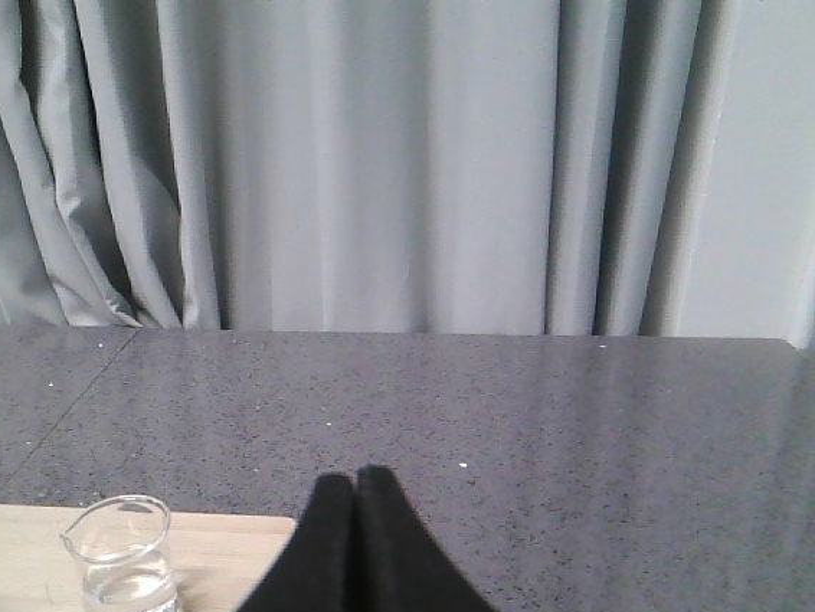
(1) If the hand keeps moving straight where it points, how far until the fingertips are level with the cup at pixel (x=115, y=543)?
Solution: About 20.0 cm
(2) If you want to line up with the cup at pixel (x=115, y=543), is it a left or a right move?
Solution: Left
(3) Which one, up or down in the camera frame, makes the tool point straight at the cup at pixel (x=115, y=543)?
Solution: Down
